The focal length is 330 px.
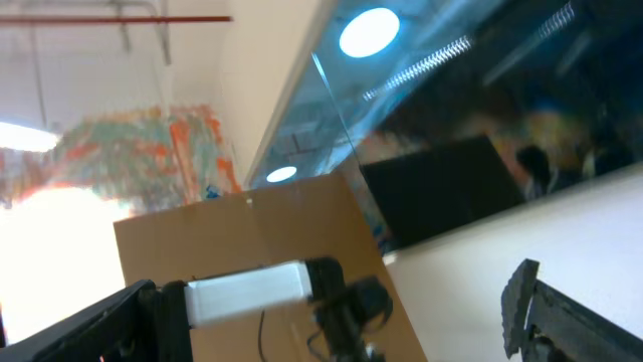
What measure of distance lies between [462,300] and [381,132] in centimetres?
117.1

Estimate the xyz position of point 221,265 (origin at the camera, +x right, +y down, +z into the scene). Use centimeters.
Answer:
(-29.1, 25.7, 97.5)

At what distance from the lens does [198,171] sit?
238.1 centimetres

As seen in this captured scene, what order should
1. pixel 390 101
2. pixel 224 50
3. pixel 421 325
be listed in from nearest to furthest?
pixel 421 325 < pixel 390 101 < pixel 224 50

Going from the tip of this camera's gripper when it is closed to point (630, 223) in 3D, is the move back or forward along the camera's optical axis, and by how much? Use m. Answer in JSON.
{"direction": "forward", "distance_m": 0.461}

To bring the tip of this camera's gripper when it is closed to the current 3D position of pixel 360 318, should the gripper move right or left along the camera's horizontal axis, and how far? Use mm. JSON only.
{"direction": "right", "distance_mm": 67}

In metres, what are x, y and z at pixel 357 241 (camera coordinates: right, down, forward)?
(0.141, 0.226, 1.195)

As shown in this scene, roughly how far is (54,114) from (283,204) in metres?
2.008

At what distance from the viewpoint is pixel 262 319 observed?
0.896 meters

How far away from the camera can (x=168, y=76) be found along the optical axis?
2150 mm

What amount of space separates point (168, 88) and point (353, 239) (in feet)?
5.859

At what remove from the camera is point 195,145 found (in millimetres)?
2429

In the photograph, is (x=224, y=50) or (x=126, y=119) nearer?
(x=224, y=50)

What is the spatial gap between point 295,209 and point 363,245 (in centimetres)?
28.5

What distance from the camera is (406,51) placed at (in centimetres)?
136.6

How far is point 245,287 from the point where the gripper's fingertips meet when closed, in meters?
0.387

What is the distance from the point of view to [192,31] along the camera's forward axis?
1.884 meters

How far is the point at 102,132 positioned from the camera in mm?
2232

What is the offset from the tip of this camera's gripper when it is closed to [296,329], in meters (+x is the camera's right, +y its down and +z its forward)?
(-0.061, 0.387, 0.825)

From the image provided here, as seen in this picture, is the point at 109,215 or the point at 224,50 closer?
the point at 224,50

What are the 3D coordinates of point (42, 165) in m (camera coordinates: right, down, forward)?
(-1.754, -0.094, 2.050)

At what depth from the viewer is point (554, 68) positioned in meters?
1.134

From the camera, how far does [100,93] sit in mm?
2178

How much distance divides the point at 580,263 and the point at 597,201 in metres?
0.136

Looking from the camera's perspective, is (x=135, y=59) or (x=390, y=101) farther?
(x=135, y=59)

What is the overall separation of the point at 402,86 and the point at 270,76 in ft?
2.094

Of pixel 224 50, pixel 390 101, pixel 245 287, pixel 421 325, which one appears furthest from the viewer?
pixel 224 50
